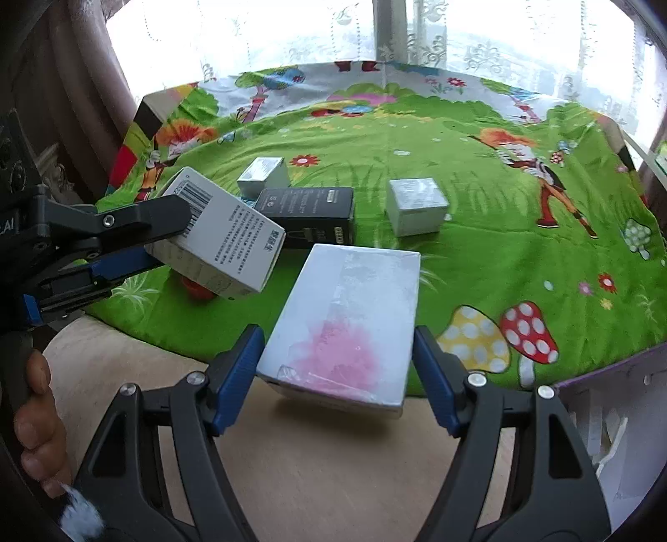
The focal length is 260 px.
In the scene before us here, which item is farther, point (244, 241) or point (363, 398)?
point (244, 241)

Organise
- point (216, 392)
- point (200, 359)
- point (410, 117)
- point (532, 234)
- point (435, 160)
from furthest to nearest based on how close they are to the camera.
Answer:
point (410, 117) > point (435, 160) > point (532, 234) > point (200, 359) > point (216, 392)

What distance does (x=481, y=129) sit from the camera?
358 mm

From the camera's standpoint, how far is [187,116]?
0.389 metres

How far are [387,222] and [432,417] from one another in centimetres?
17.0

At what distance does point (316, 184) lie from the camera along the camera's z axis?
0.280 meters

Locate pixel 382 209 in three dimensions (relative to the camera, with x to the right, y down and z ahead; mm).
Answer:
(45, -49, 246)

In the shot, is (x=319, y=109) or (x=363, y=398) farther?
(x=319, y=109)

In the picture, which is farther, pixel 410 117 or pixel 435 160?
pixel 410 117

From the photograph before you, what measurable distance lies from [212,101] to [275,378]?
22.82 inches

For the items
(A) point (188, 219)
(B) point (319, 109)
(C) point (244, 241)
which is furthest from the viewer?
(B) point (319, 109)

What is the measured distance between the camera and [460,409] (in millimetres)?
64

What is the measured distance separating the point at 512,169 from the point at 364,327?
0.327 m

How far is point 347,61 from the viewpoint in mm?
471

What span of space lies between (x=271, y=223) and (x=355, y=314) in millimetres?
66

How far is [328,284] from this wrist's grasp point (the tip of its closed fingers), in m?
0.025

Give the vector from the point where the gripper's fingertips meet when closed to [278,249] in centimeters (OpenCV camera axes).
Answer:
(-3.2, -4.2, 0.3)

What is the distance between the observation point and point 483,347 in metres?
0.155

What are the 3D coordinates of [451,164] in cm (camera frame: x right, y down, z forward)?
(14.6, -12.2, 28.9)

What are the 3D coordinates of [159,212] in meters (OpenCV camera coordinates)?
(-0.077, -0.021, 0.091)

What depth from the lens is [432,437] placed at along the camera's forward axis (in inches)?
4.47

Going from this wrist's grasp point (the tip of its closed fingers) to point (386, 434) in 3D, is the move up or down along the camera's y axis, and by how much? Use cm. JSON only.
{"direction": "down", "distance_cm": 6.5}

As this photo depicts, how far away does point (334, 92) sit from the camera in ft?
1.571

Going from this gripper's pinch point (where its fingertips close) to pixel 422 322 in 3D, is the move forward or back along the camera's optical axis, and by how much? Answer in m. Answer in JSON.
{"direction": "forward", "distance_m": 0.044}

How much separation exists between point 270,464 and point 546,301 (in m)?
0.245

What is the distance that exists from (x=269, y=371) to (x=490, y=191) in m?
0.287

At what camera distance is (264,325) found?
0.604 ft
